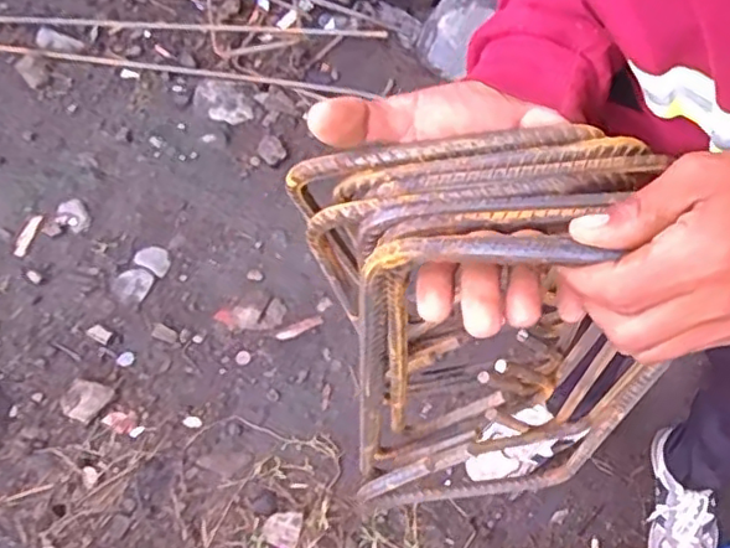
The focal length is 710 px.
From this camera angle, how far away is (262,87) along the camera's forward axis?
1593mm

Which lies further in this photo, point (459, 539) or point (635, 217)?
point (459, 539)

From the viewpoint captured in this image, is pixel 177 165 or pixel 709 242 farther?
pixel 177 165

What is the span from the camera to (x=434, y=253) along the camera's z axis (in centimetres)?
29.1

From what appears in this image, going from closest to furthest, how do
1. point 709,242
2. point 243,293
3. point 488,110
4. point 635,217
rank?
point 709,242 → point 635,217 → point 488,110 → point 243,293

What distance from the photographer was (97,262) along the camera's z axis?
4.776 feet

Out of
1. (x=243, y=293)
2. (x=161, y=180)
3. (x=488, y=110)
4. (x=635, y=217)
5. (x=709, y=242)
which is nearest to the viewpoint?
(x=709, y=242)

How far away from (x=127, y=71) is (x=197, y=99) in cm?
17.7

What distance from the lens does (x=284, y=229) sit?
142.2 cm

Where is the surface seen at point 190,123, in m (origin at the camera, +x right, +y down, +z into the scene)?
(-0.343, -0.309, 1.586)

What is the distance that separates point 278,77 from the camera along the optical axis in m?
1.60

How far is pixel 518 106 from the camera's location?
0.36 metres

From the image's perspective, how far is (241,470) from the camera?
1.23 meters

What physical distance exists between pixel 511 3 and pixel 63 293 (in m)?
1.23

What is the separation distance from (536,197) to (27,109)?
1.53 m

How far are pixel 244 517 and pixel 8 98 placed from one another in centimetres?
103.1

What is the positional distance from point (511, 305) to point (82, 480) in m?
1.13

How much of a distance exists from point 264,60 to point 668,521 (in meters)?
1.23

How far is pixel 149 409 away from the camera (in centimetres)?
129.8

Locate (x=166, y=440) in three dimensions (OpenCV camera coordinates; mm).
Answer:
(-319, 283, 1270)

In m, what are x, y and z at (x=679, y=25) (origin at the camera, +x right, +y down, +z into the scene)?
(0.124, -0.098, 0.267)

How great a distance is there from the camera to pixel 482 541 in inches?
44.73
